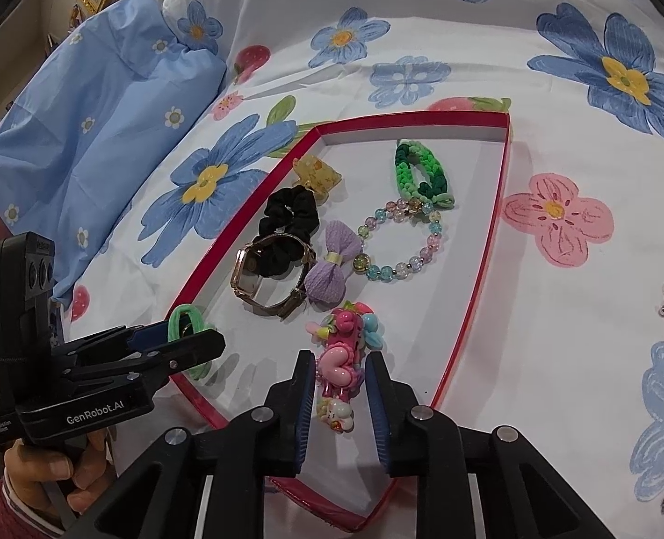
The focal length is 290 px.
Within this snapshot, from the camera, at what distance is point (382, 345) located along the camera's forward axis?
148 mm

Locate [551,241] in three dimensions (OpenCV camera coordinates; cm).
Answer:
(13.4, -1.9, 13.9)

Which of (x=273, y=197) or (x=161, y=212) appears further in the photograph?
(x=161, y=212)

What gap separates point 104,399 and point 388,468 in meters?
0.12

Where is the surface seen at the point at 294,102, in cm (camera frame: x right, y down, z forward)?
(-5.7, -25.6, 38.5)

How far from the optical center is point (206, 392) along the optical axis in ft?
0.59

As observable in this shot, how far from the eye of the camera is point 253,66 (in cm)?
48.4

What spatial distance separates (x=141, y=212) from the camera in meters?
0.43

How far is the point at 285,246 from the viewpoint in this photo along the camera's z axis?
212 millimetres

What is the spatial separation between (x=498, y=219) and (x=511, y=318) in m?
0.07

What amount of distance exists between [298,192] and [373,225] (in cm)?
8.3

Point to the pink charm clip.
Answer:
[342, 366]

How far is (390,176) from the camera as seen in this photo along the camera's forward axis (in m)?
0.23

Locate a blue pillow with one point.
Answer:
(95, 118)

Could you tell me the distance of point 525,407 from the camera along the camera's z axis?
10.0 cm

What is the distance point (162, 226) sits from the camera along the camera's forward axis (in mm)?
363

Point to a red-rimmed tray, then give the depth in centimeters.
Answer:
(483,263), 12.3 centimeters

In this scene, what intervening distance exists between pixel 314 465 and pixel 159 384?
9.3cm

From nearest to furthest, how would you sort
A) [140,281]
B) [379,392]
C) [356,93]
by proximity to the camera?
[379,392]
[140,281]
[356,93]

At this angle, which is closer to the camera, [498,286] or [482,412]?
[482,412]
